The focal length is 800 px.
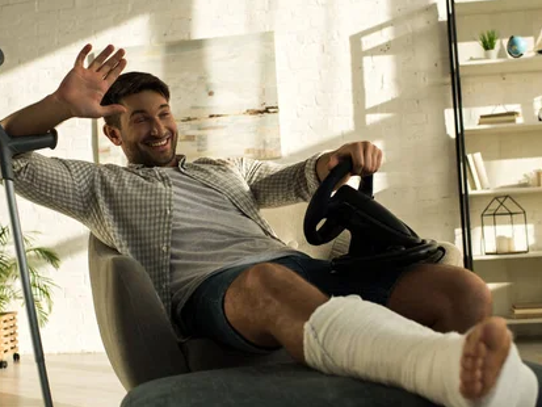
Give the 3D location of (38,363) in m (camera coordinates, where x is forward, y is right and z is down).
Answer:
(1.58, -0.46, 0.31)

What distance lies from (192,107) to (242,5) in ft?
2.37

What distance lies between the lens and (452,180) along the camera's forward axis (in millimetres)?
4891

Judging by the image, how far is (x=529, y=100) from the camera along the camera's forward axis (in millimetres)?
4841

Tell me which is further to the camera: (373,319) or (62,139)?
(62,139)

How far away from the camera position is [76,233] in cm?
525

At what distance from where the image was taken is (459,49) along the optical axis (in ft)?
16.1

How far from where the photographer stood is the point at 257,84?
16.6 feet

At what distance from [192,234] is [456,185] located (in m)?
3.17

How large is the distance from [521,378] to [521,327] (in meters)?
3.80

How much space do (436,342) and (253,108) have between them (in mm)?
4032

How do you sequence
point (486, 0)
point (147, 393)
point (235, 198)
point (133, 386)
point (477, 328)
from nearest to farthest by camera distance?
point (477, 328) < point (147, 393) < point (133, 386) < point (235, 198) < point (486, 0)

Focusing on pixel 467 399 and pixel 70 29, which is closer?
pixel 467 399

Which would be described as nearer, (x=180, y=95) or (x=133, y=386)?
(x=133, y=386)

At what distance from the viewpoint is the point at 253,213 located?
86.6 inches

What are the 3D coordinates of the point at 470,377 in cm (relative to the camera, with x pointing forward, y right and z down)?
(103, 26, 22)

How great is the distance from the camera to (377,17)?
4985 millimetres

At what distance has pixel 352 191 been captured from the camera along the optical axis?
1.74 meters

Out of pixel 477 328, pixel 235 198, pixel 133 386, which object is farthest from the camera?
pixel 235 198

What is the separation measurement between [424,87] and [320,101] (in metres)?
0.64

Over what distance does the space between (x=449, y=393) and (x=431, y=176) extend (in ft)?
12.9

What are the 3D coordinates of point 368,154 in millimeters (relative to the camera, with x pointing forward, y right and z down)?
(1850, 224, -113)

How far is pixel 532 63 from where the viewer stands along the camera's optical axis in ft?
15.1
